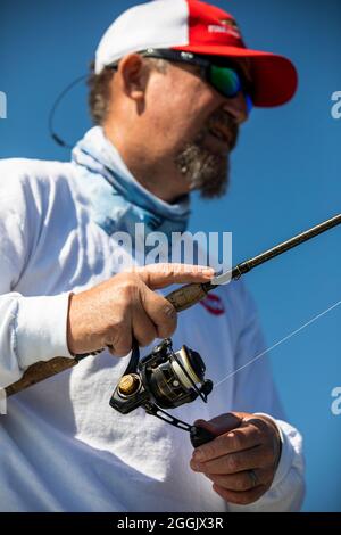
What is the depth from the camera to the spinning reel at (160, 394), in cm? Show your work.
Edges: (114, 390), (213, 436)
Real span across the line of sight: about 25.7 cm
Span in pixels = sqrt((213 - 114)^2 + (436 - 390)^2) = 109 px
Focal length: about 870 px
Depth = focal length * real span / span in pixels = 870 * 25.7 / 109 = 205.1 cm
